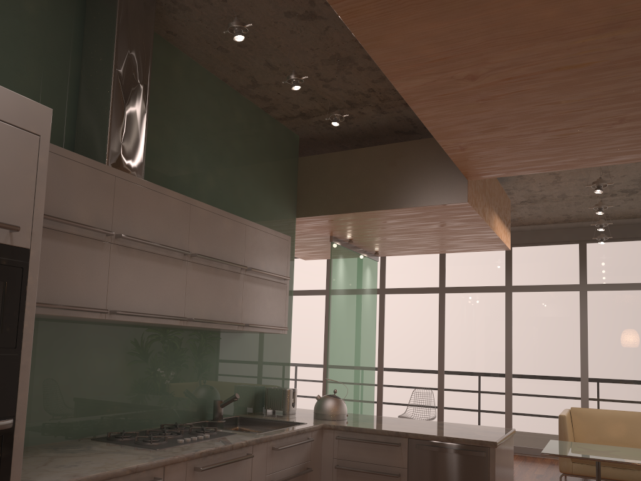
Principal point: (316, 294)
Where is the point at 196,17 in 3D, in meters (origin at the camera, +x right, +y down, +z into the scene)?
(-0.72, -1.68, 3.35)

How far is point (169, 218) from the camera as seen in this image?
306 centimetres

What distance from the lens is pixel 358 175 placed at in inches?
190

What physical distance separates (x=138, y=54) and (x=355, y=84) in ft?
5.58

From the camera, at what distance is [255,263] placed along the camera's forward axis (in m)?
3.81

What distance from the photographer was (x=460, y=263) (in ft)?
28.8

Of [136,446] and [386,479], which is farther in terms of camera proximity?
[386,479]

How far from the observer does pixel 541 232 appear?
8203 millimetres

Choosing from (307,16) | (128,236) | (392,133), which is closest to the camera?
(128,236)

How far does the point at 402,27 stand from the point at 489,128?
122 centimetres

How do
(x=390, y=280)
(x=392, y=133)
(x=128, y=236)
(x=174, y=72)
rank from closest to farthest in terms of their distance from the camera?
(x=128, y=236), (x=174, y=72), (x=392, y=133), (x=390, y=280)

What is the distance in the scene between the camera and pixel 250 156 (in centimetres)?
445

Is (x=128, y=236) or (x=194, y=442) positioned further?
(x=194, y=442)

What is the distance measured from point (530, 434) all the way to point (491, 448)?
516 centimetres

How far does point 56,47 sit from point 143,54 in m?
0.43

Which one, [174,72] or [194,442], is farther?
[174,72]

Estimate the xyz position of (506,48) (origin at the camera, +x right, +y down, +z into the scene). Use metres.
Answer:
(0.85, -1.10, 2.47)

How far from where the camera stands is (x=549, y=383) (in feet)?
26.2

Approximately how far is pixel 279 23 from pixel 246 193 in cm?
136

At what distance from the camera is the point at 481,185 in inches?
190

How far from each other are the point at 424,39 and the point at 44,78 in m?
1.90

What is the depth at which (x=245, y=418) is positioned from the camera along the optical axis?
4.16 meters

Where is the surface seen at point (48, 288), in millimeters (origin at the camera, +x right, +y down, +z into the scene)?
(-1160, -25, 2391)
